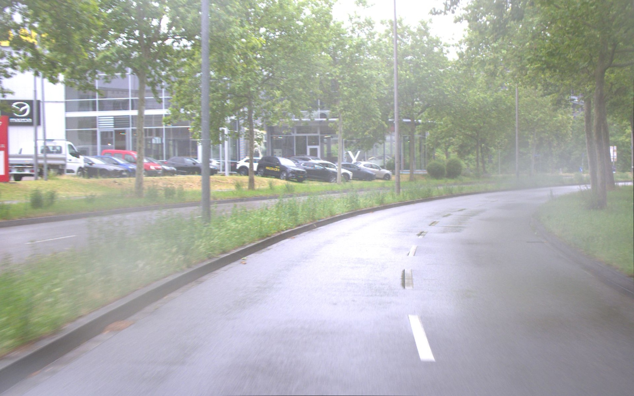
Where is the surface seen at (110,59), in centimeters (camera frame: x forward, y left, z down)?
(4222, 762, -498)

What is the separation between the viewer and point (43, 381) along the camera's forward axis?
8.41m

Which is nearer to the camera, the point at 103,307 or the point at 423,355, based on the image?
the point at 423,355

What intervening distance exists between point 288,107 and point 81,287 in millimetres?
63552

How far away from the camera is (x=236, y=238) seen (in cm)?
2033

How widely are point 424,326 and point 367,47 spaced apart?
2448 inches

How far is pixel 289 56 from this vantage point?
190 ft

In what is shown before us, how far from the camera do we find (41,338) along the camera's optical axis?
905 centimetres

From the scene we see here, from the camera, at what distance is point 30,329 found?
9.48 m

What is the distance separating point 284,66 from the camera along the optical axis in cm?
6473

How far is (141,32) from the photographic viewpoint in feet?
146

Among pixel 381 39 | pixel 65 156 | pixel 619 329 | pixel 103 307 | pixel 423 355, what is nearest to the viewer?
pixel 423 355

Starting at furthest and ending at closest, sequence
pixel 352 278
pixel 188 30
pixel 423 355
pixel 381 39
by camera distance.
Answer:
pixel 381 39
pixel 188 30
pixel 352 278
pixel 423 355

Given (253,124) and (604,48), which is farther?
(253,124)

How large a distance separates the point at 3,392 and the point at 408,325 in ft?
17.0

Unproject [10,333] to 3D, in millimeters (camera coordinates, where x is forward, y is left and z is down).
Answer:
(9251, 2487, 1134)

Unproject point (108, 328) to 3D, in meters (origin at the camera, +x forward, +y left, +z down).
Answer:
(10.69, 1.95, 1.26)

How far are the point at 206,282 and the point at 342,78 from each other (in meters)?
57.5

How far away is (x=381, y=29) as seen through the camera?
76.8 meters

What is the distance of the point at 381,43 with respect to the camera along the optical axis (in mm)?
74366

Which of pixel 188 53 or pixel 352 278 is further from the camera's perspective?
pixel 188 53

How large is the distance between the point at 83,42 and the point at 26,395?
30125 millimetres

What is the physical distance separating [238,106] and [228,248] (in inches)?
1796
